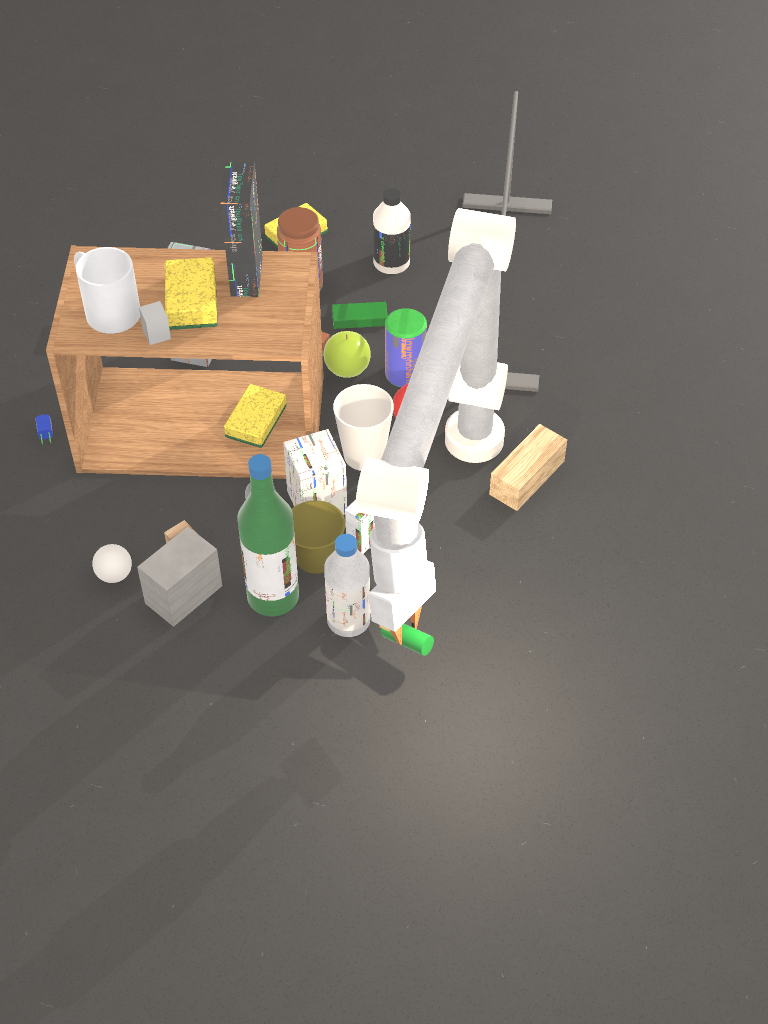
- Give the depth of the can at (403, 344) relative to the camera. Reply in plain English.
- 242 centimeters from the camera.
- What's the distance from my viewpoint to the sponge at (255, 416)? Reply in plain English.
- The camera is 241 centimeters from the sponge at (255, 416).
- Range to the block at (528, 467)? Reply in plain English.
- 233 centimeters from the camera.
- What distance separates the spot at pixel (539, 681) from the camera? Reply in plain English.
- Depth: 216 centimeters.
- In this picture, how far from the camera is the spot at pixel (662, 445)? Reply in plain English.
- The camera is 242 centimeters from the spot at pixel (662, 445).
